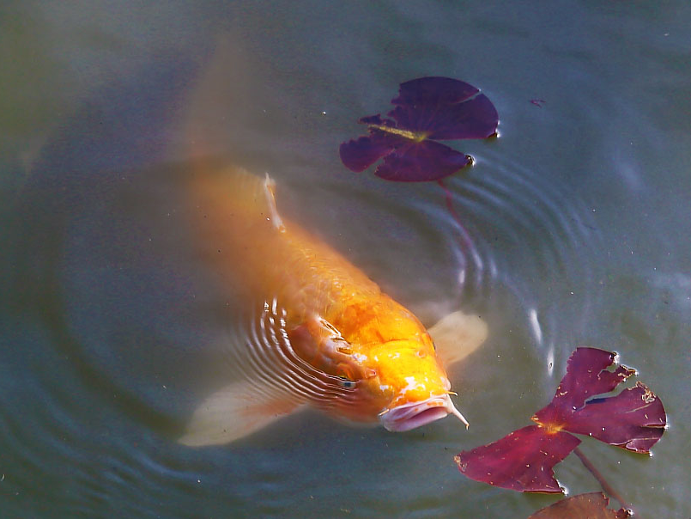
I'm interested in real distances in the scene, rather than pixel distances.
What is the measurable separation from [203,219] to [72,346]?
794 mm

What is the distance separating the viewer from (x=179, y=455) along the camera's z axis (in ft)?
8.00

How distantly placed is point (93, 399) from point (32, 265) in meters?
0.74

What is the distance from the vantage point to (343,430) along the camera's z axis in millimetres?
2483

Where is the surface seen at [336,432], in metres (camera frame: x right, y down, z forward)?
(-0.04, 0.65, 2.48)

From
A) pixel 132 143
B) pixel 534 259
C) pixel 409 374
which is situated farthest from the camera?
pixel 132 143

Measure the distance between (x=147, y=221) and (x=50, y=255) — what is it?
1.45 ft

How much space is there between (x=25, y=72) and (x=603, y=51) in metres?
3.02

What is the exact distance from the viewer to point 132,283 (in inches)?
115

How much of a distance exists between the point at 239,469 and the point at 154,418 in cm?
39

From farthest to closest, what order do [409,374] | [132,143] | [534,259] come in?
[132,143] → [534,259] → [409,374]

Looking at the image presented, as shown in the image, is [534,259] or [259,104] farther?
[259,104]

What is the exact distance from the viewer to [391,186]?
308 cm

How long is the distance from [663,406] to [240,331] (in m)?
1.65

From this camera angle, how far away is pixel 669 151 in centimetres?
306

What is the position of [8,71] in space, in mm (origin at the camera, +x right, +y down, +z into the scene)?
(-1785, -992, 3539)

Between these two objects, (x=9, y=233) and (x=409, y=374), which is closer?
(x=409, y=374)

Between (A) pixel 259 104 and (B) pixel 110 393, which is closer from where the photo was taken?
(B) pixel 110 393

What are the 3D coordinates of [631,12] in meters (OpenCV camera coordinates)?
(1.50, -1.29, 3.48)

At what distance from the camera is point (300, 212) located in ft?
10.1

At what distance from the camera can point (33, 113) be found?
342 cm

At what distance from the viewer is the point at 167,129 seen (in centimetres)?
336

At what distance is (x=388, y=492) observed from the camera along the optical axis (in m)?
2.34
